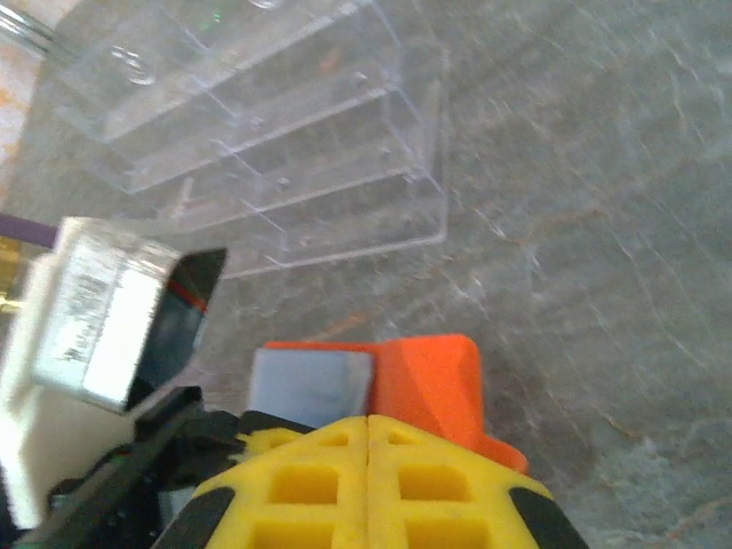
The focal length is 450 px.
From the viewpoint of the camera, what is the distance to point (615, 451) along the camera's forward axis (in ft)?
0.474

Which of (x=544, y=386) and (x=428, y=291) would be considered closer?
(x=544, y=386)

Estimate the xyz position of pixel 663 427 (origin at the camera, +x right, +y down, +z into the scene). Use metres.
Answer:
(0.092, 0.049, 0.139)

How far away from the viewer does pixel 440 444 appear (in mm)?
77

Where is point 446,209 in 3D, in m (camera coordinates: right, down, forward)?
(0.035, -0.028, 0.204)

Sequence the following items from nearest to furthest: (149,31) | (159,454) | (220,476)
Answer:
(220,476) → (159,454) → (149,31)

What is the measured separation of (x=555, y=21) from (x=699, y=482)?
18.8 cm

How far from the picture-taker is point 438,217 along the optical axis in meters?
0.205

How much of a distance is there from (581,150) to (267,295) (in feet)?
0.572

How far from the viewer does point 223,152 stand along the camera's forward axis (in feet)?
0.785

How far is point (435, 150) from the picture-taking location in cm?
21.6

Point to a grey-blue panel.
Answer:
(310, 383)

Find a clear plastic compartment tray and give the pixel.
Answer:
(287, 150)

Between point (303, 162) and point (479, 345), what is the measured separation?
152 mm

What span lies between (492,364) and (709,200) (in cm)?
9.3

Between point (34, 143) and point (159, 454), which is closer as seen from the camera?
point (159, 454)

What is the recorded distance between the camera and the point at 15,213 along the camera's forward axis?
542mm

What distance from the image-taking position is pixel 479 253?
0.190 metres

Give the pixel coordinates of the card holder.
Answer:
(434,371)

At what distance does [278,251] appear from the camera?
0.258 meters
